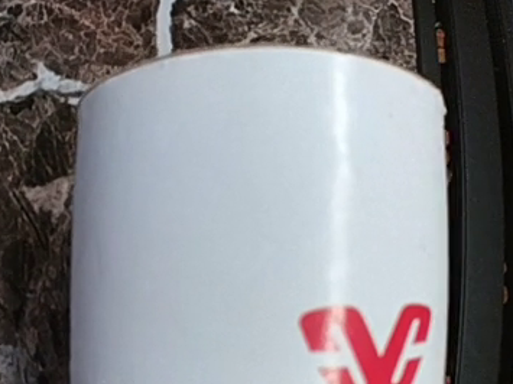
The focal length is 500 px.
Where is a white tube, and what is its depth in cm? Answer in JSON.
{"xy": [257, 315], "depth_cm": 5.2}
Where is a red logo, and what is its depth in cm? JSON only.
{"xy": [386, 380], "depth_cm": 5.6}
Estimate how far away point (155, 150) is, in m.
0.06
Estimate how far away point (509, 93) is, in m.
0.18
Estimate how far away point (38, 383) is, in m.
0.14
